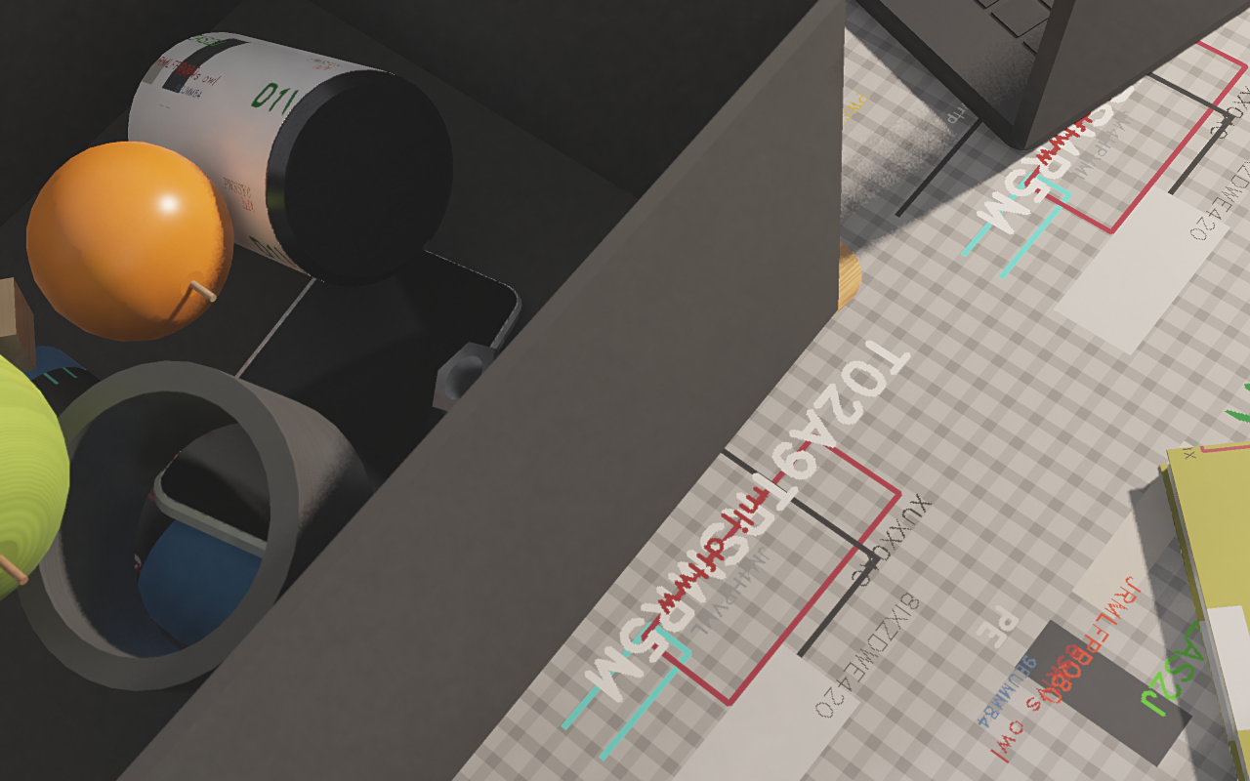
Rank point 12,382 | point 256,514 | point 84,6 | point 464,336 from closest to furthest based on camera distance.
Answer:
point 12,382
point 256,514
point 464,336
point 84,6

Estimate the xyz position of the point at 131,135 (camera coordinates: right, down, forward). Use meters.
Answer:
(-0.181, -0.093, 0.583)

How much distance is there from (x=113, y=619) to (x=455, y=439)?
0.503ft

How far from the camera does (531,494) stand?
44.7 cm

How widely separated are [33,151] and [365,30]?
14.2cm

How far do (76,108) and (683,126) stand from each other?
0.260 metres

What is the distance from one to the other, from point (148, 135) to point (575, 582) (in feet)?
0.741

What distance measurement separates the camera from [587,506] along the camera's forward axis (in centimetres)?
48.7

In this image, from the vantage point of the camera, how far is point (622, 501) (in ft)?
1.672

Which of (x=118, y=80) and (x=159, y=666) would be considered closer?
(x=159, y=666)

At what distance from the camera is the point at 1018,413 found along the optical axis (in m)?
0.561

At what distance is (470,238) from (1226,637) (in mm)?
306

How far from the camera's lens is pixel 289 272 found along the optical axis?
0.617 m

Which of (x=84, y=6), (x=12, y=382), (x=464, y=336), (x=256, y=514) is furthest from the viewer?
(x=84, y=6)

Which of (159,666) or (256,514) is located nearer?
(159,666)

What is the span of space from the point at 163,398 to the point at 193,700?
0.428 ft

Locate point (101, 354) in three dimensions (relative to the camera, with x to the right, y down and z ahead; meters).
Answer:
(-0.200, -0.014, 0.609)

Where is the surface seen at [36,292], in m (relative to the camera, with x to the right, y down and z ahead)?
(-0.231, -0.038, 0.625)

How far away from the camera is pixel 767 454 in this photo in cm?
56.4

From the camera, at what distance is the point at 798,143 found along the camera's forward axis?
0.468m

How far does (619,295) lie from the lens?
0.423 m

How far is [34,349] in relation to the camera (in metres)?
0.553

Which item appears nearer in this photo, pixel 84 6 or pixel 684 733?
pixel 684 733
